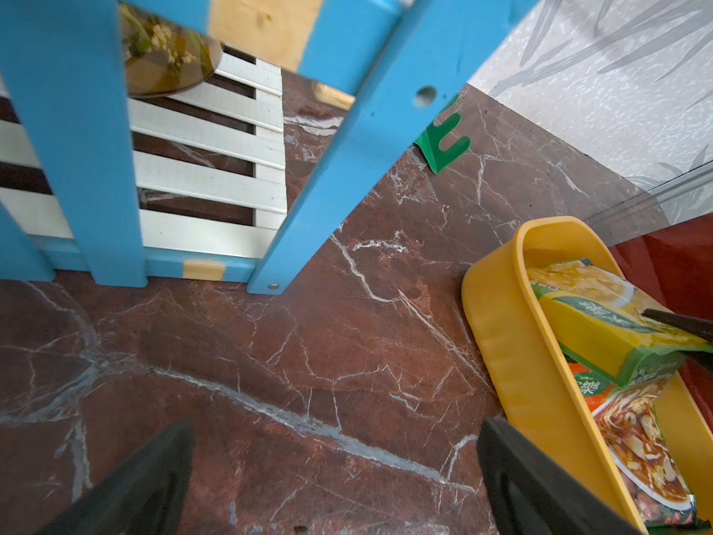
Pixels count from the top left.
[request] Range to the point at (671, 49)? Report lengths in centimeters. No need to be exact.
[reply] about 49 cm
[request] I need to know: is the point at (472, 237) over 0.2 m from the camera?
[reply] yep
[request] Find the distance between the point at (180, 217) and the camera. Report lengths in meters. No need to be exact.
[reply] about 0.15 m
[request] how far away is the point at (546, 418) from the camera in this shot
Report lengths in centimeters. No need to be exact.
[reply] about 21 cm
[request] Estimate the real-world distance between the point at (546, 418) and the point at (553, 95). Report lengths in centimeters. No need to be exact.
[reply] about 53 cm
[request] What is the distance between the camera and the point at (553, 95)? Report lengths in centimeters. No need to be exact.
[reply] about 53 cm
